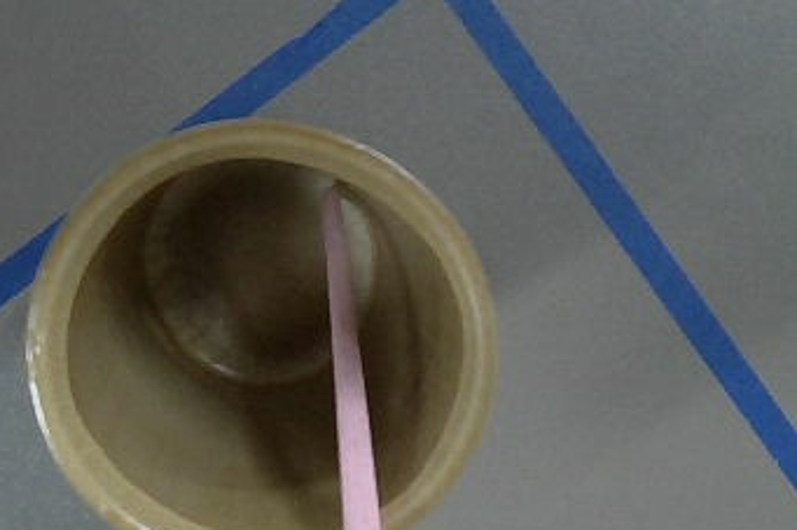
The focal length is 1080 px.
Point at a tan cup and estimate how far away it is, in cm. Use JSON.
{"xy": [183, 325], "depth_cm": 27.2}
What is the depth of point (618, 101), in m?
0.31
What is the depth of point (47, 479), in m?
0.32
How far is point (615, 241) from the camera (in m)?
0.31
